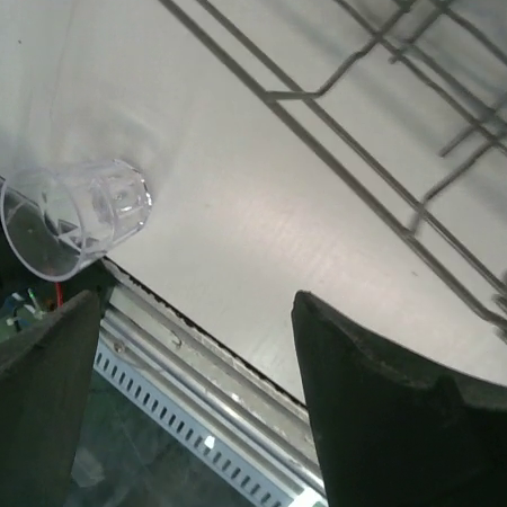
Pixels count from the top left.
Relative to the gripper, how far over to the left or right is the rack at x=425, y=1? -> 12.2 cm to the right
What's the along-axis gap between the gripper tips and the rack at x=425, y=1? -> 16.4 cm
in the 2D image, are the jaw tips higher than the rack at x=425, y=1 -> no
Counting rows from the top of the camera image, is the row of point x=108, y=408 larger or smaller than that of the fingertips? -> larger
